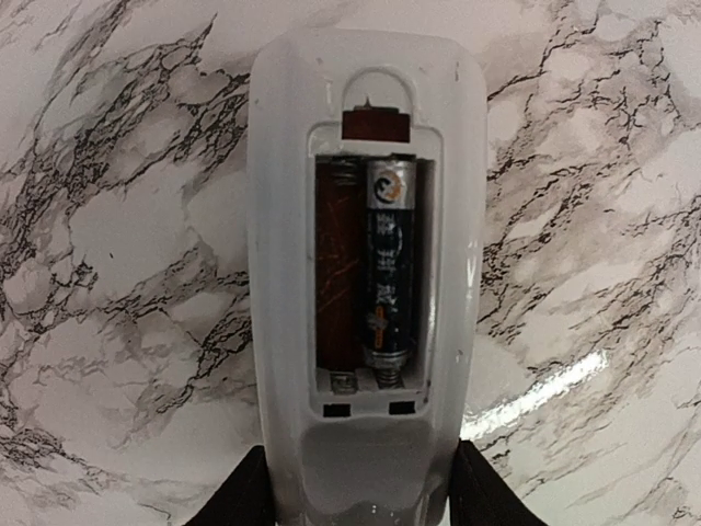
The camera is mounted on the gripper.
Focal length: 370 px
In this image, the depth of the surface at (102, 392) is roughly 12.0 cm.
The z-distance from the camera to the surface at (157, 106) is 11.5 cm.
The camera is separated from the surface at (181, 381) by 11.8 cm.
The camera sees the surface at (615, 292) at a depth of 11.1 cm.
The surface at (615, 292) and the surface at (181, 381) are 15.9 cm apart.
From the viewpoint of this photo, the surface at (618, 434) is 11.3 cm away.
